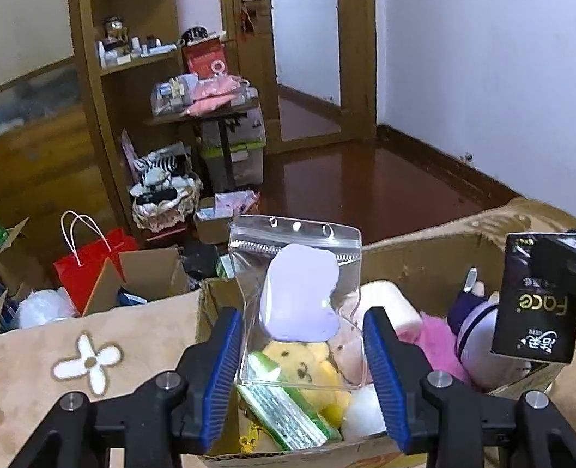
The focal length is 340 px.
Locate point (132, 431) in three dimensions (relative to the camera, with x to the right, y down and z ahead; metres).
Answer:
(-0.034, 0.042, 0.057)

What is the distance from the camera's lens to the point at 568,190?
3.110 ft

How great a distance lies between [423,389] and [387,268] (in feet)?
0.668

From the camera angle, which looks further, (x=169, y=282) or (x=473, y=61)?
(x=473, y=61)

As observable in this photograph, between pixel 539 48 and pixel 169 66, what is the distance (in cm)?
147.5

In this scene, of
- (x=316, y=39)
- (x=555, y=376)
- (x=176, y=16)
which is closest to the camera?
(x=555, y=376)

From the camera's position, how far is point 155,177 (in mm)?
1158

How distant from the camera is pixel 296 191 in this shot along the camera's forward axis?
5.311 feet

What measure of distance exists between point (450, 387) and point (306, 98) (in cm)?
202.6

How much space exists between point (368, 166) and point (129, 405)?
1.861 metres

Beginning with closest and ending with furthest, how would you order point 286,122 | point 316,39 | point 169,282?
point 169,282 < point 316,39 < point 286,122

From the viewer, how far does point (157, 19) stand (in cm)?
107.7

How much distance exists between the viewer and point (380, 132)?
2097 mm

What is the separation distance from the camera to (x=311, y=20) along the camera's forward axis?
1636mm

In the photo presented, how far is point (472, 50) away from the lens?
1.191 m

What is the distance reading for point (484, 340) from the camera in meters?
0.209

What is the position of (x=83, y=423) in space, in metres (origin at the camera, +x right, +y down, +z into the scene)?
(-0.048, 0.044, 0.058)

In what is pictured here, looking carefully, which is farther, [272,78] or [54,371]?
[272,78]

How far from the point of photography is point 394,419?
71 millimetres

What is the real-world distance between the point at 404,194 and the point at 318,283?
153.5 cm

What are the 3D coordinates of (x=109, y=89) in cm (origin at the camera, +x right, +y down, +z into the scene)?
(-65.9, -52.4, 102.7)

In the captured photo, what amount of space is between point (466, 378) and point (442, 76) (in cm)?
166.0

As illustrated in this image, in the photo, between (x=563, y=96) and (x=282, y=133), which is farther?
(x=282, y=133)
